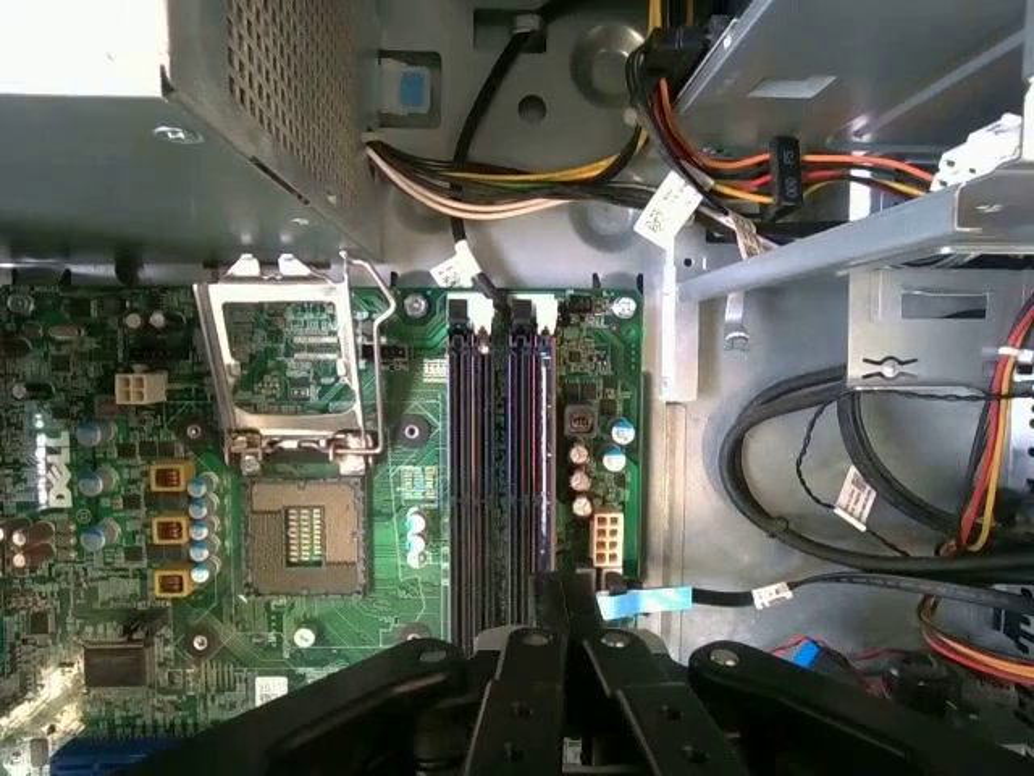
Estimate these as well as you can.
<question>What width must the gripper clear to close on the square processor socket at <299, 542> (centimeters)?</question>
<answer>The square processor socket at <299, 542>: about 3.9 centimeters.</answer>
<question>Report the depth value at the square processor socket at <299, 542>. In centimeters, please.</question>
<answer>Estimated at 22.2 centimeters.</answer>
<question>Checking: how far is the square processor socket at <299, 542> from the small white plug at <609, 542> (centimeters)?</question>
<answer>Close to 10.8 centimeters.</answer>
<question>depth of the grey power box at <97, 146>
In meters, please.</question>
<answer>0.095 meters, roughly.</answer>
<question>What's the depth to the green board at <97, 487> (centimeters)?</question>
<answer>Close to 20.8 centimeters.</answer>
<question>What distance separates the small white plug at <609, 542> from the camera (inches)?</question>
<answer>Approximately 8.6 inches.</answer>
